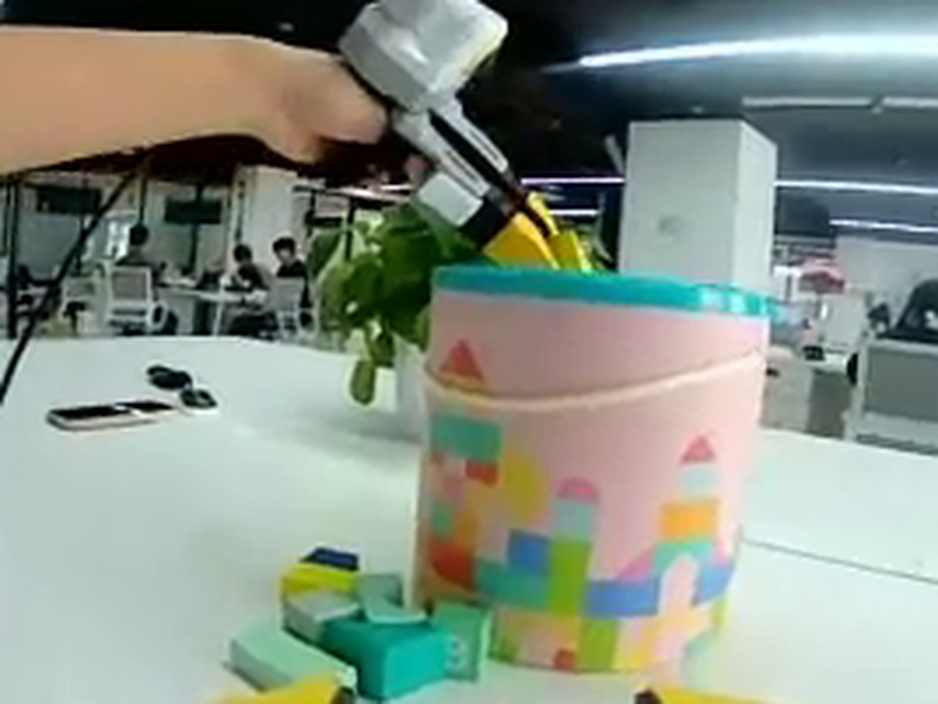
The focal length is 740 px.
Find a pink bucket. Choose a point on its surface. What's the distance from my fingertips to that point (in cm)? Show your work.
Where the fingertips would meet: pixel (529, 660), depth ≈ 12.8 cm
Pink bucket: pixel (579, 474), depth ≈ 34.4 cm
Forward = object depth - fingertip depth = 34.4 - 12.8 = 21.6 cm
Right of the fingertips ≈ 4.2 cm
Down from the fingertips ≈ -0.1 cm
Total distance = sqrt(forward^2 + right^2 + down^2) = sqrt(21.6^2 + 4.2^2 + (-0.1)^2) = 22.0 cm
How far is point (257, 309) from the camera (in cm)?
562.5
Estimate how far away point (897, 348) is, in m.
2.399
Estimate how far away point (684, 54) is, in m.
4.013
